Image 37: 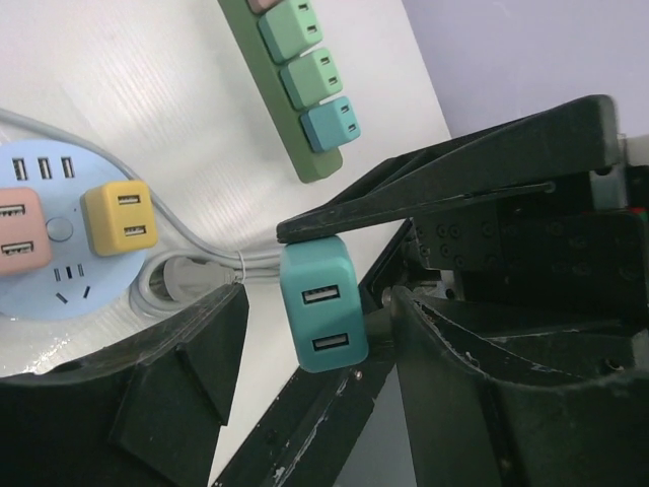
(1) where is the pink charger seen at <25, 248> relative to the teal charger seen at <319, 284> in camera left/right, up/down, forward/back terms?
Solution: 142 mm left / 11 mm up / 57 mm forward
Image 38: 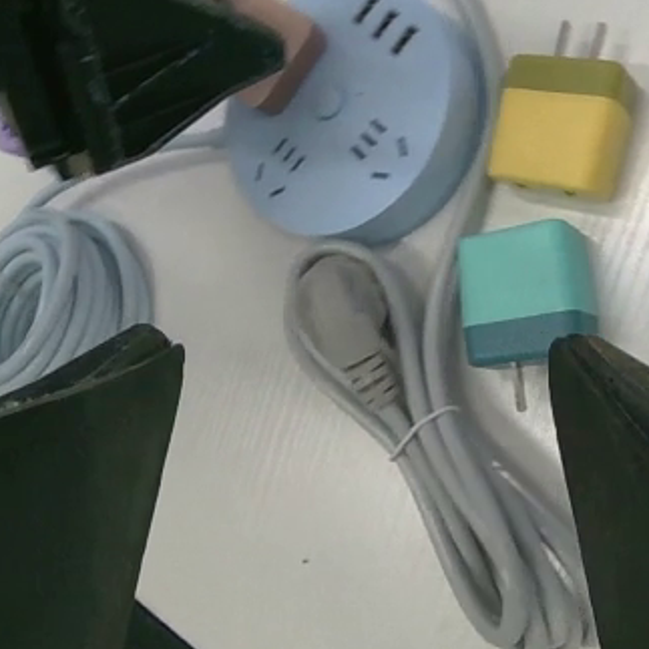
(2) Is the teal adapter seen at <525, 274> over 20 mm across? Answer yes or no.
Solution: yes
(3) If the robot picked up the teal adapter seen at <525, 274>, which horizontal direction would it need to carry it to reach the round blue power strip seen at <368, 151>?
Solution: left
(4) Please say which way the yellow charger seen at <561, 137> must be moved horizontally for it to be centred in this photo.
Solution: left
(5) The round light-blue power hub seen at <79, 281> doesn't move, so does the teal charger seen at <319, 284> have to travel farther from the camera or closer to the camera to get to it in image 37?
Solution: farther
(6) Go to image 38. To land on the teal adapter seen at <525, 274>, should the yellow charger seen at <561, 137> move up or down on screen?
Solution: down
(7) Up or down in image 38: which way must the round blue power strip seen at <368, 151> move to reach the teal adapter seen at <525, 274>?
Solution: down
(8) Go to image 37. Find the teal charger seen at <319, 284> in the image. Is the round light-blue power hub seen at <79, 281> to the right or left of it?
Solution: left
